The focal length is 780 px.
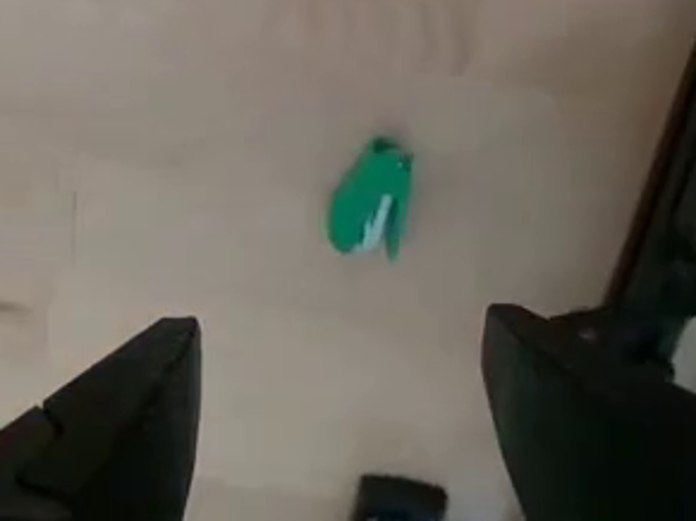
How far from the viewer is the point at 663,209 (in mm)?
255

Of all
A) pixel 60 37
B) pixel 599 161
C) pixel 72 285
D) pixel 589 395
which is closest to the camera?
pixel 589 395

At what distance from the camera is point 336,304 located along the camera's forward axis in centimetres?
28.7

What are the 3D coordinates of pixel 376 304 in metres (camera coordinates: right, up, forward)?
(0.010, -0.016, 0.287)

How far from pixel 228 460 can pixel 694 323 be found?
0.184 metres

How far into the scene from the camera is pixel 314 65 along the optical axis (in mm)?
245

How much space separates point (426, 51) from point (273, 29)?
0.048 meters

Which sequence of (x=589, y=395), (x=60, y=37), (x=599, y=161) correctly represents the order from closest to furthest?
(x=589, y=395)
(x=60, y=37)
(x=599, y=161)

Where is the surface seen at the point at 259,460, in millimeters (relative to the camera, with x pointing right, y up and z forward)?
(-37, -82, 324)

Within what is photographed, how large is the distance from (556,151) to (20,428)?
22.0 cm

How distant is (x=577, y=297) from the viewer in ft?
0.934

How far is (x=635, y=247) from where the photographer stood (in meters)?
0.272

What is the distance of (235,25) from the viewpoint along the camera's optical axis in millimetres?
238

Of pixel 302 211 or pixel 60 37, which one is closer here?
pixel 60 37

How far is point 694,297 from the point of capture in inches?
10.36

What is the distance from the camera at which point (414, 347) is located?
0.296m

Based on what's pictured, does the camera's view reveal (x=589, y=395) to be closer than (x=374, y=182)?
Yes

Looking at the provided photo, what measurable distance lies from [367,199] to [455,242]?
37 millimetres

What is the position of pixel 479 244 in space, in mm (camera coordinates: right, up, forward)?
(45, 6, 275)

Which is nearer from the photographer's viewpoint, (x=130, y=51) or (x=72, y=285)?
(x=130, y=51)

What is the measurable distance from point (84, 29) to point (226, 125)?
55mm

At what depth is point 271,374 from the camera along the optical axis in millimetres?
303

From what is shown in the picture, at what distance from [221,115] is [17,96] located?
7.0cm
